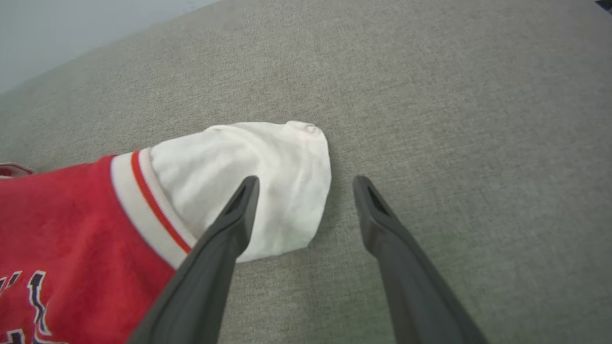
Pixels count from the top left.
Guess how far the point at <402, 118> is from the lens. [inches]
approximately 6.4 inches
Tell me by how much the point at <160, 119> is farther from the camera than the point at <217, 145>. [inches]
approximately 2.6 inches
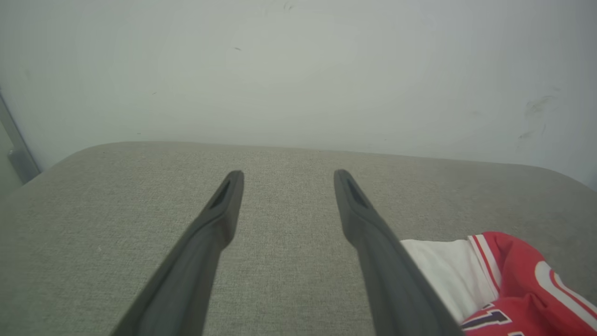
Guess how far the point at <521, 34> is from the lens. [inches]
approximately 20.5 inches
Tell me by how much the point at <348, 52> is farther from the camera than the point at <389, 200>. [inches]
approximately 7.6 inches
